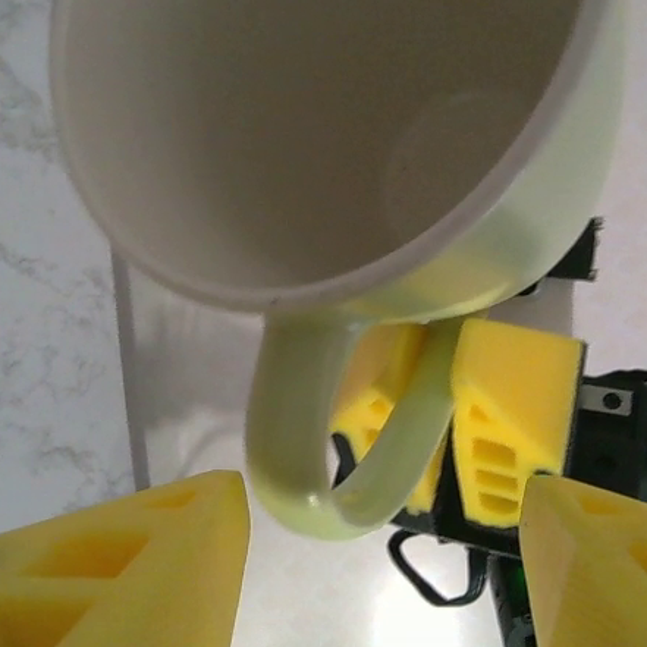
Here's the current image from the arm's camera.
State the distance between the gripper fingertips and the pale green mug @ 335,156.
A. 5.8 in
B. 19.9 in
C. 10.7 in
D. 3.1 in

D.

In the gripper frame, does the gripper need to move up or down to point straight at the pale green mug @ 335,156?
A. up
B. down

A.

